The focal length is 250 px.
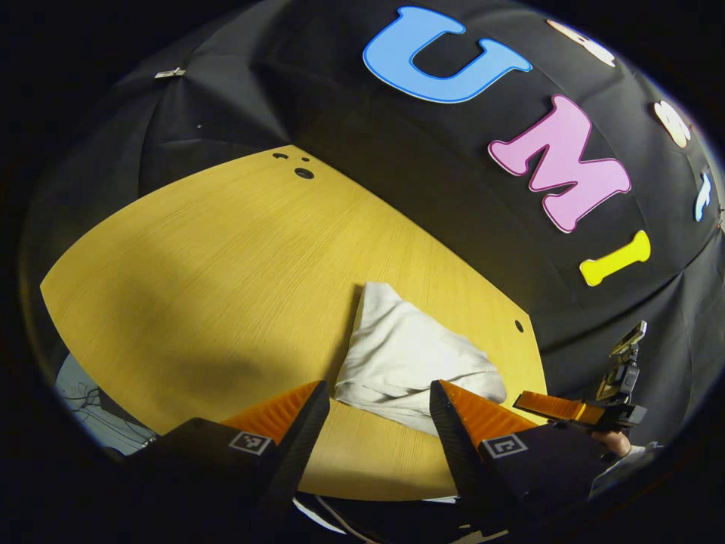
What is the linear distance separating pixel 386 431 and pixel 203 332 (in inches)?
10.57

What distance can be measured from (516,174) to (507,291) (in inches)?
22.13

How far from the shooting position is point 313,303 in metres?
0.347

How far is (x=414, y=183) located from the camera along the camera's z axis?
0.622 meters

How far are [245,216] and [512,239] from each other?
2.309ft

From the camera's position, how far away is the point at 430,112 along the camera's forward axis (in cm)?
41.5

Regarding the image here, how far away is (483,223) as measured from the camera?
62.9cm

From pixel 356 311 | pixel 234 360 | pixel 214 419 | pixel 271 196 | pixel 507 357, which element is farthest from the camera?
pixel 507 357

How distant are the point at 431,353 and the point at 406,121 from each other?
55.5 cm

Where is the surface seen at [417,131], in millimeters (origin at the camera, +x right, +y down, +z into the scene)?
(121, -381, 474)

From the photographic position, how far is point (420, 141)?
0.497 metres

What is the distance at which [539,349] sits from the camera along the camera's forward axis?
952 mm

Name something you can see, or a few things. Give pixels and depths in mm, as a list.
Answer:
- black cloth wall (392,174): 627 mm
- wooden table (203,287): 258 mm

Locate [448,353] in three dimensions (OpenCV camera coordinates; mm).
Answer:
(136, 149, 348)

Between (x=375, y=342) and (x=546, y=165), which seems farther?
(x=546, y=165)

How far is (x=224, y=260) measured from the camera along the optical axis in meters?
0.302

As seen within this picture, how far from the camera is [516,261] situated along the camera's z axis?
0.688m

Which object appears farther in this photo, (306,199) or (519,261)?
(519,261)
